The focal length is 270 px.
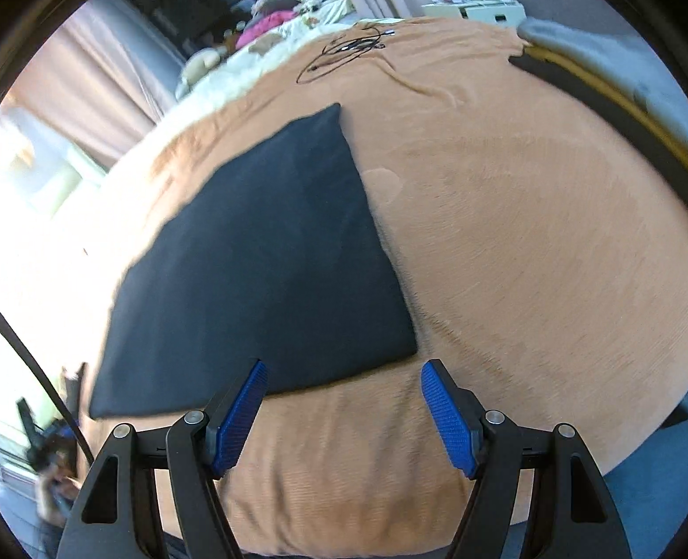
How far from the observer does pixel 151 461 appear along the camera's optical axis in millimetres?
51

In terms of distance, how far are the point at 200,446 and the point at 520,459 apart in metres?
0.086

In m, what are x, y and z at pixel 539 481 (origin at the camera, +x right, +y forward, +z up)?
(0.060, 0.052, -0.060)

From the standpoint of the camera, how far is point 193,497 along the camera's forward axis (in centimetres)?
3.9

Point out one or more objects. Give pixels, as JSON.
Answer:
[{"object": "tangled black cable", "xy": [347, 50]}, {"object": "white cabinet", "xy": [475, 10]}, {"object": "soft toy", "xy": [206, 61]}, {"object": "black cloth", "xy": [258, 277]}]

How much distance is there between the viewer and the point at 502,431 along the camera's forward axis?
0.213 ft

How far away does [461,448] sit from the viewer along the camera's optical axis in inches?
2.63

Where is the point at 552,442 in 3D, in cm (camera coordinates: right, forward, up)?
(6.5, 5.8, -4.9)

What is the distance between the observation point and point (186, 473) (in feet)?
0.148

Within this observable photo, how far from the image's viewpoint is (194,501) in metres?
0.038

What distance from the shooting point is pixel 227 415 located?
70mm

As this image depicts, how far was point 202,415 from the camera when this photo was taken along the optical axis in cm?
6.7
